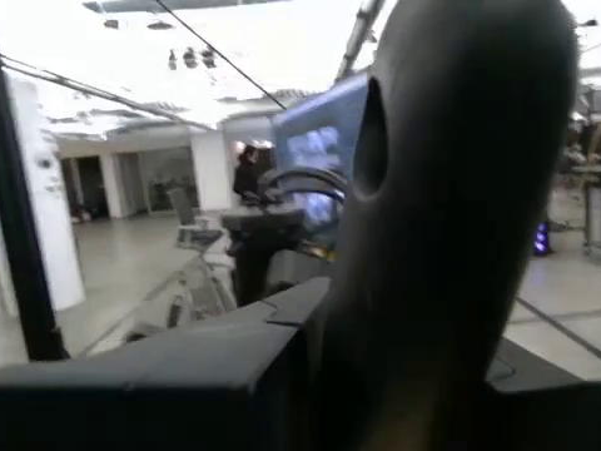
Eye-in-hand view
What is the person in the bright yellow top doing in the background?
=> The person in the background is wearing dark clothing, not a bright yellow top, and appears to be standing near the large screen.
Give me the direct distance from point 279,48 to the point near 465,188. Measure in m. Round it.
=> around 4.7 m
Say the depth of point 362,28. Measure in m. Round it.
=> around 3.2 m
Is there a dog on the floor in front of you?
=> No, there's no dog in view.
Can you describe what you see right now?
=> I see a blurry view of a large, bright indoor space with dark gripper parts close to the camera, and a big bluish screen, some equipment and a person in the background.
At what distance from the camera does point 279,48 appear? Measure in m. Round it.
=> around 4.3 m
